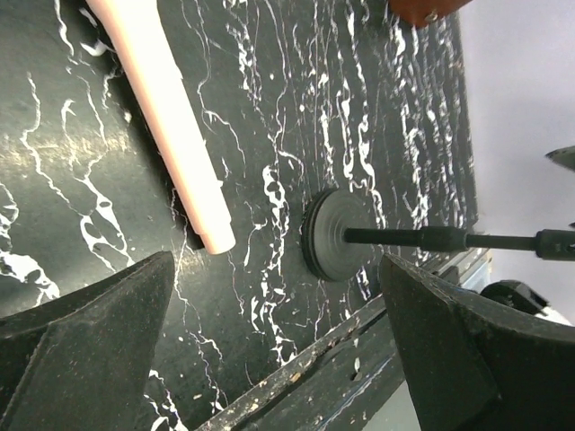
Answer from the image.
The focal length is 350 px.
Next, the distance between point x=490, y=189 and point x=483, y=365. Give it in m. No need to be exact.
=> Looks like 0.79 meters.
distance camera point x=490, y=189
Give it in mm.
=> Close to 747 millimeters.
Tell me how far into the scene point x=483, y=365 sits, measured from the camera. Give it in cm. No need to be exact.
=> 7 centimeters, roughly.
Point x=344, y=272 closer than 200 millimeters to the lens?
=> No
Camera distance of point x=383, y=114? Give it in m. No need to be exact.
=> Roughly 0.49 meters.
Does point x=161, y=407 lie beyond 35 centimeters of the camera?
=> No
